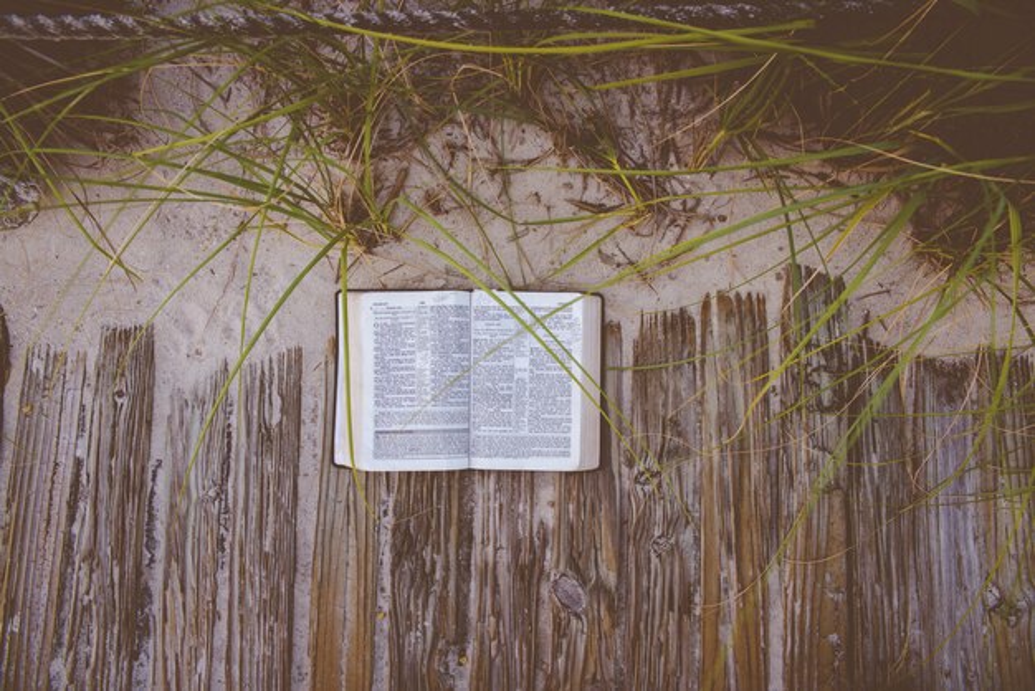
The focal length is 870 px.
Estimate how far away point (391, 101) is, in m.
1.027
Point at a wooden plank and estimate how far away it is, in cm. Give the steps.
Location: (946, 529)
Opposite edges: (943, 364), (949, 685)
Apparent size = sqrt((949 - 943)**2 + (685 - 364)**2) = 321 px
Physical size ~ 37.9 cm
Depth = focal length * physical size / apparent size = 870 * 37.9 / 321 = 102.7 cm
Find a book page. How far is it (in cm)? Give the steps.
Location: (409, 381)
Opposite edges: (405, 468), (412, 293)
Apparent size = sqrt((412 - 405)**2 + (468 - 293)**2) = 175 px
Physical size ~ 20.8 cm
Depth = focal length * physical size / apparent size = 870 * 20.8 / 175 = 103.4 cm
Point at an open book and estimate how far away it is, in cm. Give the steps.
Location: (470, 381)
Opposite edges: (338, 384), (599, 377)
Apparent size = sqrt((599 - 338)**2 + (384 - 377)**2) = 261 px
Physical size ~ 31.0 cm
Depth = focal length * physical size / apparent size = 870 * 31.0 / 261 = 103.3 cm
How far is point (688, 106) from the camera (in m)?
1.030
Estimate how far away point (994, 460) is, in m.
1.025
